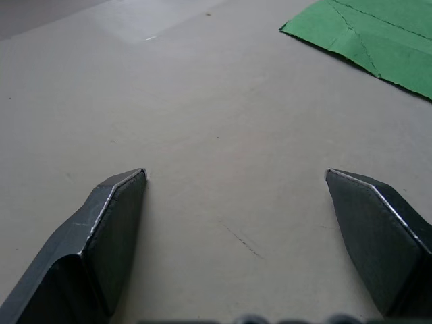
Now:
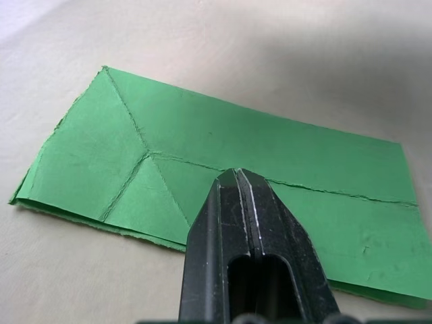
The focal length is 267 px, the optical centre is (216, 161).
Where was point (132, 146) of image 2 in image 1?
[344, 29]
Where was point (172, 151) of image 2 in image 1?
[368, 36]
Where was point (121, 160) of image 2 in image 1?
[338, 34]
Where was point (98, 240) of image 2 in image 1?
[326, 61]
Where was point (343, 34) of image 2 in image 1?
out of view
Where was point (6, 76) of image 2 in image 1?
out of view
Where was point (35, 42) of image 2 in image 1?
out of view
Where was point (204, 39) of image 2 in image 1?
out of view
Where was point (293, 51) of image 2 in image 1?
out of view
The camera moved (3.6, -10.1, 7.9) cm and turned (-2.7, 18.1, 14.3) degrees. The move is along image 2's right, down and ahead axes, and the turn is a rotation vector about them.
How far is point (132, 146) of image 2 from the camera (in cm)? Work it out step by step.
In image 1: (344, 29)
Lens distortion: small
Without the rotation = (344, 29) rotated by (2.7, -18.1, -14.3) degrees = (219, 7)
Shift in y = 7 - 146 = -139 px
Pixels from centre = 7 - 161 = -154 px
Depth = (focal length · move down - pixels from centre · move ahead) / shift = (267 · (-10.1) - (-154) · 7.9) / (-139) = (-2696.7 - (-1216.6)) / (-139) = -1480.1 / (-139) = 10.6 cm
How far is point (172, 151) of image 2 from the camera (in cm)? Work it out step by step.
In image 1: (368, 36)
Lens distortion: small
Without the rotation = (368, 36) rotated by (2.7, -18.1, -14.3) degrees = (241, 12)
Shift in y = 12 - 151 = -139 px
Pixels from centre = 12 - 161 = -149 px
Depth = (focal length · move down - pixels from centre · move ahead) / shift = (267 · (-10.1) - (-149) · 7.9) / (-139) = (-2696.7 - (-1177.1)) / (-139) = -1519.6 / (-139) = 10.9 cm
